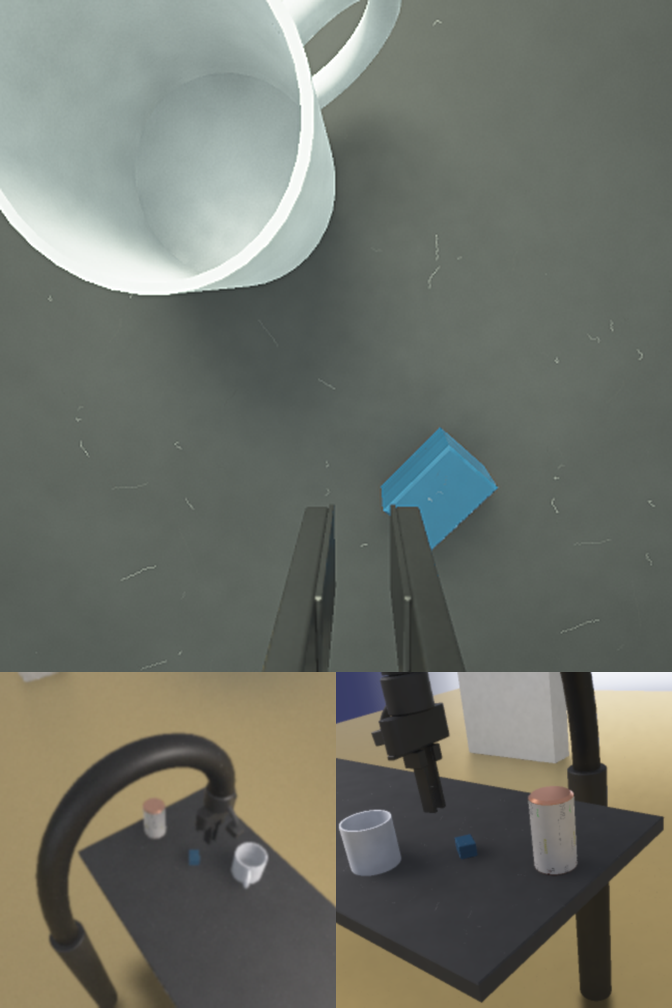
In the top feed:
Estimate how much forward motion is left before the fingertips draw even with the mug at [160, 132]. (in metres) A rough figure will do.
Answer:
The forward distance from the fingertips along the gripper's pointing direction to the mug at [160, 132] is 0.08 m.
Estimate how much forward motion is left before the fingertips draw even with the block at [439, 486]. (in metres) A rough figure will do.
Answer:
The forward distance from the fingertips along the gripper's pointing direction to the block at [439, 486] is 0.07 m.
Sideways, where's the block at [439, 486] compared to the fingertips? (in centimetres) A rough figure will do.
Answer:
In the left-right direction, the block at [439, 486] is displaced from the claw by 3 cm right.
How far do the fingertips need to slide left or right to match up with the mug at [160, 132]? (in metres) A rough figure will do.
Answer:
To line the gripper up with the mug at [160, 132], it needs to move 0.08 m left.
